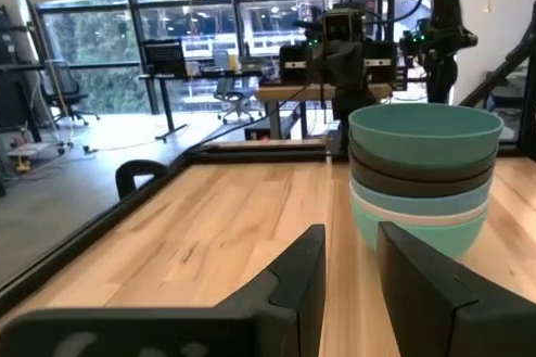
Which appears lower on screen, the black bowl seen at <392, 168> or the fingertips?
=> the fingertips
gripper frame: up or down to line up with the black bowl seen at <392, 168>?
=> down
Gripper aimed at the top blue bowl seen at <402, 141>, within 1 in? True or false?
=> false
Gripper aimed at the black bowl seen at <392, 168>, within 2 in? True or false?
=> false
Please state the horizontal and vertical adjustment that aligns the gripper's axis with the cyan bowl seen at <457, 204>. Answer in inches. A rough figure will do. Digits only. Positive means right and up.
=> (5, -3)
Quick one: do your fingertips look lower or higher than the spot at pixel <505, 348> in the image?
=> higher
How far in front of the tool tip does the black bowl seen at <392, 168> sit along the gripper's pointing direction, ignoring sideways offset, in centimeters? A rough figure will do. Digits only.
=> 21
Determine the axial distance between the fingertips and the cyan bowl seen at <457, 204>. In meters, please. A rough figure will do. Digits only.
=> 0.19
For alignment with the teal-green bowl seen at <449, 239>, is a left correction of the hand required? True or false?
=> false
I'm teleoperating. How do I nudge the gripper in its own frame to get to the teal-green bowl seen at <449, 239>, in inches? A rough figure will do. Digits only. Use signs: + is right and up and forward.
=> (4, -4, 8)
